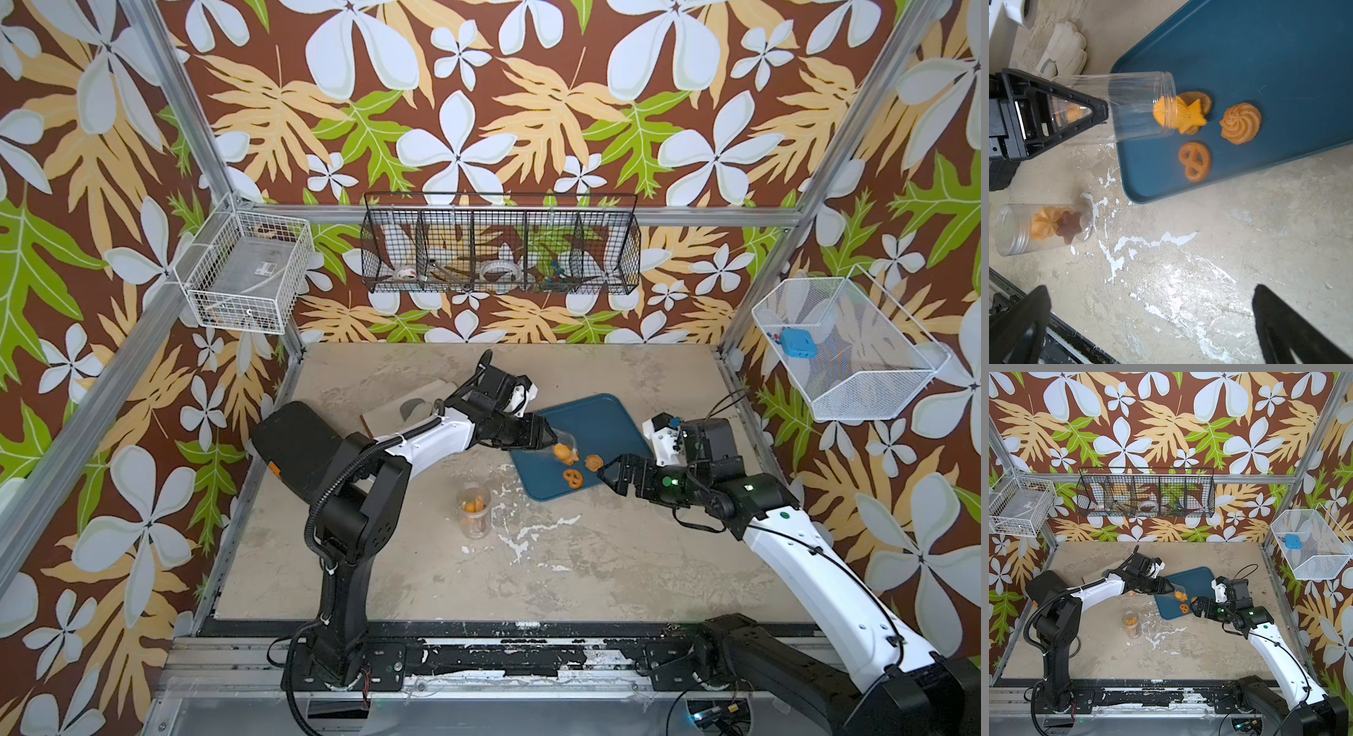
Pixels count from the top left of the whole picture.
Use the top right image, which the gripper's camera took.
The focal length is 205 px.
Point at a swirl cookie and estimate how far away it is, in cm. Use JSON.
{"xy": [1241, 122], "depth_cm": 21.5}
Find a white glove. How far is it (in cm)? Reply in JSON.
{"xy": [1064, 49], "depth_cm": 41.8}
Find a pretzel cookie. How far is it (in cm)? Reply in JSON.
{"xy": [1195, 160], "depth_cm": 25.0}
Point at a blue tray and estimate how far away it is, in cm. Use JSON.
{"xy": [1300, 62], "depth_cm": 20.0}
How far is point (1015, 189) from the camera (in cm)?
52.1
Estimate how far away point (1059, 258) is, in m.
0.401
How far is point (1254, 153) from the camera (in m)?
0.218
